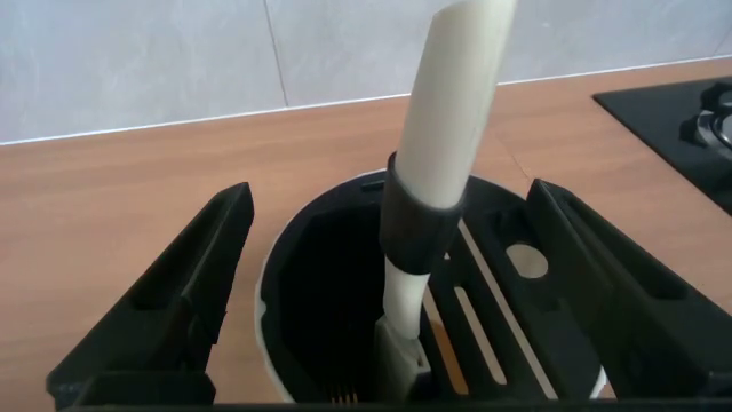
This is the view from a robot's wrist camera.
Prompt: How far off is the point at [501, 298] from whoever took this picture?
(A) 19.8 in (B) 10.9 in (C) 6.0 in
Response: C

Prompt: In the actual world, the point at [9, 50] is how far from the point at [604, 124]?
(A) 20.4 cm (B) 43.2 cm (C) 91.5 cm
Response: C

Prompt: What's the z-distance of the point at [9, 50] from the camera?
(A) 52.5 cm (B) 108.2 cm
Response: A

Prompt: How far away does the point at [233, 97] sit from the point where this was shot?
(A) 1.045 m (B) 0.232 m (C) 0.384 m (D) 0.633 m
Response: D

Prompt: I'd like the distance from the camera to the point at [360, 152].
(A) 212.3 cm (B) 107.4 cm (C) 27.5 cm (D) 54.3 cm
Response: D

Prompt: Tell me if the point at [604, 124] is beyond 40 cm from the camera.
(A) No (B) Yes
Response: B

